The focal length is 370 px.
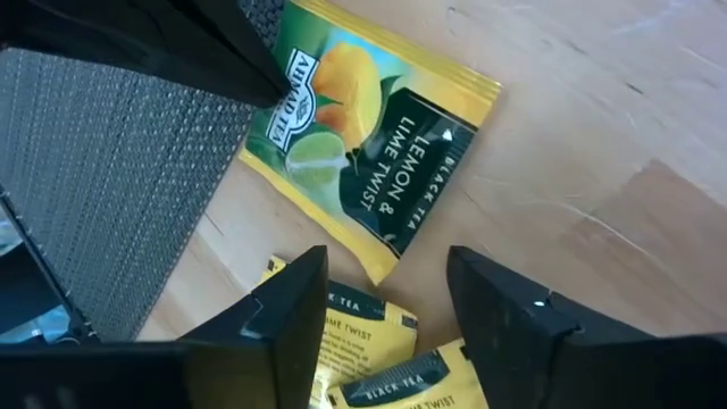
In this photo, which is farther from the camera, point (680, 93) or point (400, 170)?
point (400, 170)

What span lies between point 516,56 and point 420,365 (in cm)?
9.1

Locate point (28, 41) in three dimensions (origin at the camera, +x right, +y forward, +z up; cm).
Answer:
(-7.7, 8.5, 3.7)

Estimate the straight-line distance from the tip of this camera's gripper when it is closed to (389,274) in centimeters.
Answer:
1.5

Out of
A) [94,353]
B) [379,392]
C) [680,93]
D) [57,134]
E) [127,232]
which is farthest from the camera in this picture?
[57,134]

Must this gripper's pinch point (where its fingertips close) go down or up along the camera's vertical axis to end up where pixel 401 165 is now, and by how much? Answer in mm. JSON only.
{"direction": "up", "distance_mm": 30}

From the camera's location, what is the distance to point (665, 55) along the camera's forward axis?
0.260 ft

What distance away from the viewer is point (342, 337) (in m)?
0.13

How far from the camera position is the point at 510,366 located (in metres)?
0.07

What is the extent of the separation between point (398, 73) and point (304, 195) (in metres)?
0.05

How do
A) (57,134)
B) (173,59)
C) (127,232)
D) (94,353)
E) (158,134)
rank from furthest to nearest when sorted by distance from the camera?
(57,134) > (127,232) > (158,134) > (173,59) > (94,353)

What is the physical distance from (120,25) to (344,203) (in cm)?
7.7

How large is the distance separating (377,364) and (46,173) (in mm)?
248

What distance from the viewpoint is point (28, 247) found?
270 mm

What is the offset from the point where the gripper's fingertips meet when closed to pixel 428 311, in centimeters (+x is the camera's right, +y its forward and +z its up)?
(1.1, 0.9, -1.6)

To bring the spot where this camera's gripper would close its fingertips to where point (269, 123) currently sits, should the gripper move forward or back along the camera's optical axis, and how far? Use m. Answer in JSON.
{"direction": "forward", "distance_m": 0.027}

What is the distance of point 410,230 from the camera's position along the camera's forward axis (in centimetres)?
11.5

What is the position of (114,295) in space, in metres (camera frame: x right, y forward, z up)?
(-0.148, 0.221, -0.056)

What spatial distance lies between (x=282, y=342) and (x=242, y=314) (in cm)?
1.0

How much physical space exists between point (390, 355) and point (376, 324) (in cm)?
1.1

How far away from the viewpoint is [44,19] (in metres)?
0.08

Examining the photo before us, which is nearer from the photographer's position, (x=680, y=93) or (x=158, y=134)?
(x=680, y=93)

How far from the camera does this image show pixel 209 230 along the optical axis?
0.17 metres

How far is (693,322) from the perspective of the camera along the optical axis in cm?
8.5

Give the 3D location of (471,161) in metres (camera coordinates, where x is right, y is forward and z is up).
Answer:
(0.031, 0.103, 0.012)

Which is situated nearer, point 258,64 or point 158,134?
point 258,64

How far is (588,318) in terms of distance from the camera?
66 mm
